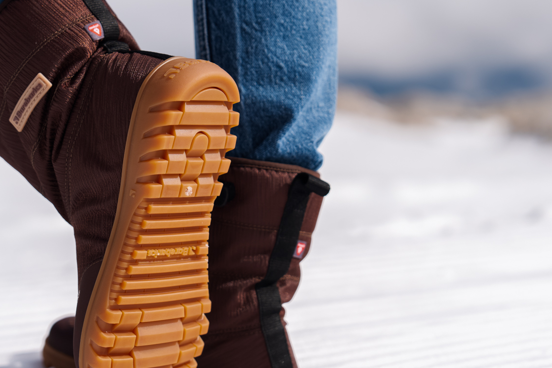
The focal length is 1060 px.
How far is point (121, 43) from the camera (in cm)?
83.2
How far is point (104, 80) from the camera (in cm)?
79.8
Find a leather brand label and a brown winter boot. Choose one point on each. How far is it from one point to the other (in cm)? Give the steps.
Leather brand label: pixel (29, 101), depth ≈ 82.2 cm
Brown winter boot: pixel (111, 173), depth ≈ 79.6 cm
Difference across the image ≈ 8.6 cm
Depth difference = 82.2 − 79.6 = 2.6 cm
Total distance = √(difference across the image² + depth difference²) = √(8.6² + 2.6²) = 9.0 cm
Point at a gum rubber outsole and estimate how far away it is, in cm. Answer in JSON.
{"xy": [159, 239], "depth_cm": 77.7}
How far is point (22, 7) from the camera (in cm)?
81.8
